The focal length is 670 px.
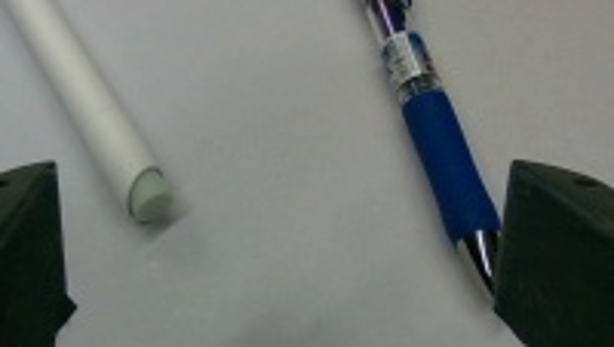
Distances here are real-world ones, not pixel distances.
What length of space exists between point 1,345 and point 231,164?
100mm

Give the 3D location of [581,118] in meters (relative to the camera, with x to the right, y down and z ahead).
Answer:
(0.070, -0.014, 0.181)

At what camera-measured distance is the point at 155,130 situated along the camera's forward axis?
0.571 ft

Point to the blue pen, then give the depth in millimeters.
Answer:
(412,66), 174 millimeters

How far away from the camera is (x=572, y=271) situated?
88 millimetres

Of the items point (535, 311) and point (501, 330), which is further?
point (501, 330)

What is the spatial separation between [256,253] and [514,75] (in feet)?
0.289

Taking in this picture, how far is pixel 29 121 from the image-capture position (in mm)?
174

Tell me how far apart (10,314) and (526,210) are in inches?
2.73

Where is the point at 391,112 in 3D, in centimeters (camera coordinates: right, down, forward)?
(2.2, -1.6, 18.0)

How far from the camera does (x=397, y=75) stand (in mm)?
175

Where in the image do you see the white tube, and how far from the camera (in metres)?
(53,50), 0.183 metres

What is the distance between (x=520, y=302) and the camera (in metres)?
0.100

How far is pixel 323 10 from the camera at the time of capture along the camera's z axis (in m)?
0.200

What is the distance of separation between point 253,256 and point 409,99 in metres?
0.055

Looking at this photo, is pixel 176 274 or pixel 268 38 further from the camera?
pixel 268 38

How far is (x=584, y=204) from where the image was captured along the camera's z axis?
0.087 m

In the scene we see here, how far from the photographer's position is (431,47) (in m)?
0.193

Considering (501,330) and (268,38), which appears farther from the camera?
(268,38)
